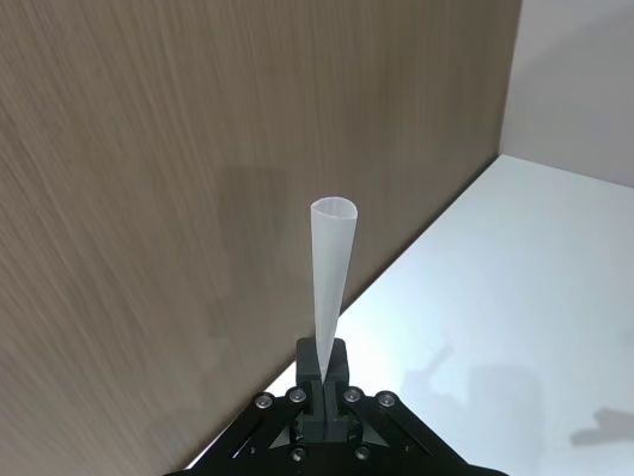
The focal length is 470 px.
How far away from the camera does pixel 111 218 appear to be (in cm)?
25.6

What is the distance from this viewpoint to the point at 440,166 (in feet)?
1.838

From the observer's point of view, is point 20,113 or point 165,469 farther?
point 165,469

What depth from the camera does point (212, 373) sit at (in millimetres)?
374

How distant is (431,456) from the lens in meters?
0.139

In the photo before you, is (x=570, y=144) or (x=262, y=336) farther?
(x=570, y=144)

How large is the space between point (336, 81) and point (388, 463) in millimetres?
290

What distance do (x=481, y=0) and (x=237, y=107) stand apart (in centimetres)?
32.8

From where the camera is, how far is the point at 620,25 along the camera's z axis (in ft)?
1.701

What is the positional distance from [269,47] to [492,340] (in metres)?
0.334

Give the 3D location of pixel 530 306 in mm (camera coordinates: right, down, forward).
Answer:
(217, 70, 481)

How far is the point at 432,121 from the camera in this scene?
501 mm

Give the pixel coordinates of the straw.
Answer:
(328,290)

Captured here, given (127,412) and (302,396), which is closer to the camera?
(302,396)

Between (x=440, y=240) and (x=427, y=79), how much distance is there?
0.639ft

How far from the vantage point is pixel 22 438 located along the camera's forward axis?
0.260 m

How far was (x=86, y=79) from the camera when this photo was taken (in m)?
0.219

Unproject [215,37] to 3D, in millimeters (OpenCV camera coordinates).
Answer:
(-57, -113, 266)
